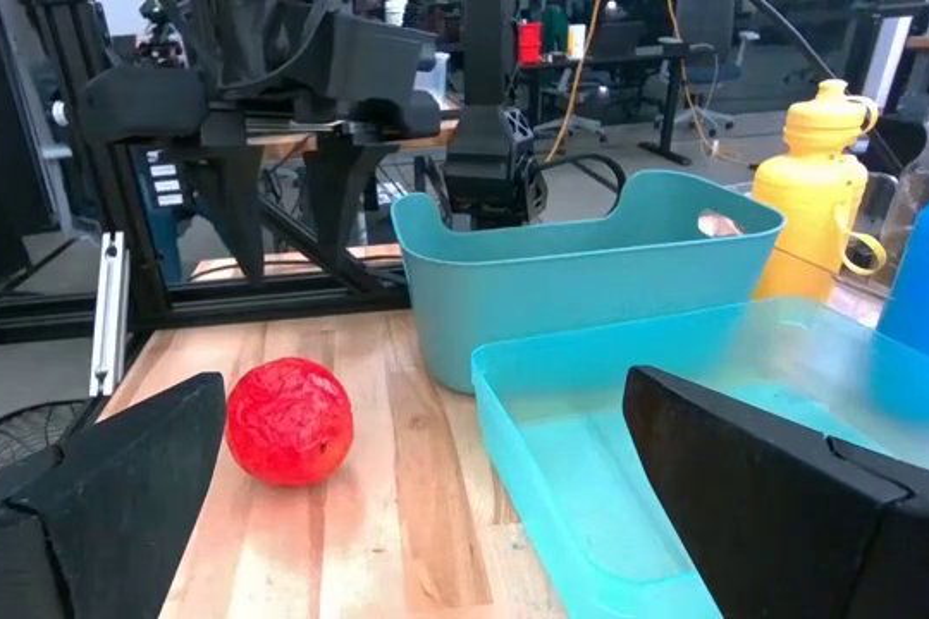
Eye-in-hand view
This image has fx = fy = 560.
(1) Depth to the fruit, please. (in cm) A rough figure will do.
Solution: 32 centimeters
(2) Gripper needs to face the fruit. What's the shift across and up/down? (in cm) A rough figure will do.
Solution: Left 7 centimeters, down 12 centimeters
